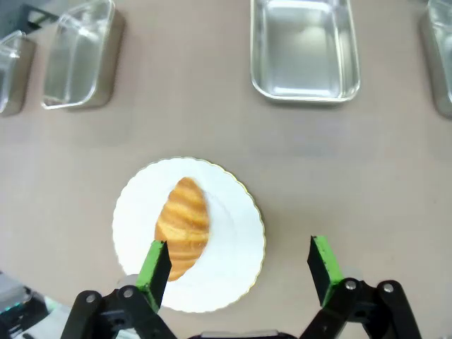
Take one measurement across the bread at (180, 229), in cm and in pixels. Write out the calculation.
Physical size ≈ 6.9 cm
Opposite edges: (158, 219), (207, 243)
Size in the image = √((207 − 158)² + (243 − 219)²) = 55 px
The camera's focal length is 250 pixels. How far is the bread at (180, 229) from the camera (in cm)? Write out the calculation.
Depth = focal length × physical size ÷ size in the image = 250 × 6.9 ÷ 55 = 31.4 cm
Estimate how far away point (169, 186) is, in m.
0.333
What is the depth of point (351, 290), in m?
0.088
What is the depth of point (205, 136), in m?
0.336
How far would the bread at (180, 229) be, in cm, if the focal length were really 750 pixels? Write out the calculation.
Depth = focal length × physical size ÷ size in the image = 750 × 6.9 ÷ 55 = 94.1 cm
